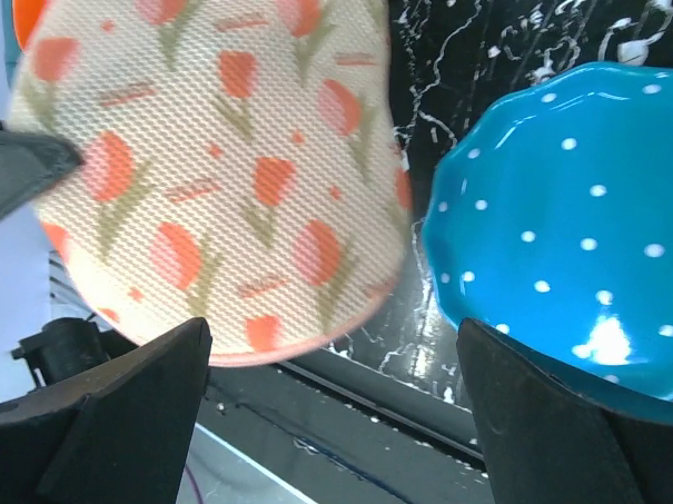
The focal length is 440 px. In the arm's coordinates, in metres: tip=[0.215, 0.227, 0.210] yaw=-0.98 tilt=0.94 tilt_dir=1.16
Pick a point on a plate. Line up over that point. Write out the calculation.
Plate: pixel (555, 228)
Spot straight below the gripper: (496, 272)
Gap right in the image ≈ 0.035 m
Gap up in the image ≈ 0.031 m
Image right, in the arm's axes = (cos(yaw), sin(yaw)) = (cos(-0.98), sin(-0.98)) = (0.557, -0.830)
Image up, in the arm's axes = (-sin(yaw), cos(yaw)) = (0.830, 0.557)
Move = gap right × image right + gap up × image up = 0.035 × (0.557, -0.830) + 0.031 × (0.830, 0.557) = (0.045, -0.012) m
Goal = tip + move = (0.215, 0.227) + (0.045, -0.012) = (0.260, 0.215) m
Length of the move = √(0.045² + (-0.012)²) = 0.047 m
Lined up already (within 0.02 m)? 0.047 ≥ 0.02, so no
